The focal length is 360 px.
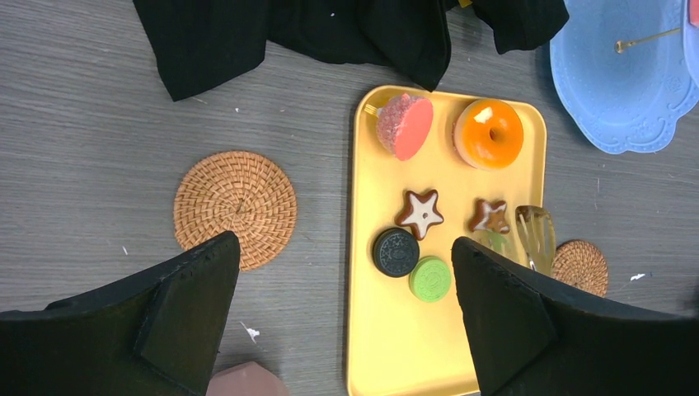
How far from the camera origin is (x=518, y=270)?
10.1 cm

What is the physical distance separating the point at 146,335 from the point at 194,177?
21.4 centimetres

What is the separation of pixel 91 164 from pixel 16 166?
4.3 cm

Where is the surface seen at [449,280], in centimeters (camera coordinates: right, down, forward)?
(10.1, 8.0, 35.6)

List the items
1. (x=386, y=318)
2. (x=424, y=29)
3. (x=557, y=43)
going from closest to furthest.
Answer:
1. (x=424, y=29)
2. (x=386, y=318)
3. (x=557, y=43)

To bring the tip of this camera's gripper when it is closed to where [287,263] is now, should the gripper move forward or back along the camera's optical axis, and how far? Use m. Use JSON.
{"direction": "forward", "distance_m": 0.161}

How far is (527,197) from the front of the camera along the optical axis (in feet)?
1.29

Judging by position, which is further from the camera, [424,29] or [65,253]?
[424,29]

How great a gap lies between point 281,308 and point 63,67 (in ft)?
0.80

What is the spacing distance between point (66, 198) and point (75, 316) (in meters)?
0.25

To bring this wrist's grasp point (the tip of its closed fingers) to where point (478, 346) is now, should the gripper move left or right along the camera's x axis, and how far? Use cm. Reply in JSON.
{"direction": "right", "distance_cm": 4.5}

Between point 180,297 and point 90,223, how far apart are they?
0.22 metres

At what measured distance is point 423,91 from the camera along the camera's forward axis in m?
0.33

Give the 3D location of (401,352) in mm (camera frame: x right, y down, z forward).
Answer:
(52, 152, 354)

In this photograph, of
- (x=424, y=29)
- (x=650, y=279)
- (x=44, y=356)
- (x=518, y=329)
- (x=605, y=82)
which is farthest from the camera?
(x=650, y=279)

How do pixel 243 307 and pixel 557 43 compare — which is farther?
pixel 557 43

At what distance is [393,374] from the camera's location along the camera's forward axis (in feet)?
1.16

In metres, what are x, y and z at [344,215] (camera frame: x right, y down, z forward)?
(-0.004, 0.014, 0.325)

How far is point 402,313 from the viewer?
351 millimetres

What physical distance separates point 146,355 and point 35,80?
0.855ft

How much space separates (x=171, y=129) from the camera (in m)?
0.27

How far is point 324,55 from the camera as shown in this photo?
0.968 feet

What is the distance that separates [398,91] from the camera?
0.33 metres

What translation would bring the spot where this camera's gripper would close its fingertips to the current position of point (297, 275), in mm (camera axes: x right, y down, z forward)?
(-43, 49, 165)

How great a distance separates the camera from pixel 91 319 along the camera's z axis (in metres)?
0.06

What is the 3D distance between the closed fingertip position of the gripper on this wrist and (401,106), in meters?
0.17

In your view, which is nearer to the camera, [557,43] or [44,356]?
[44,356]
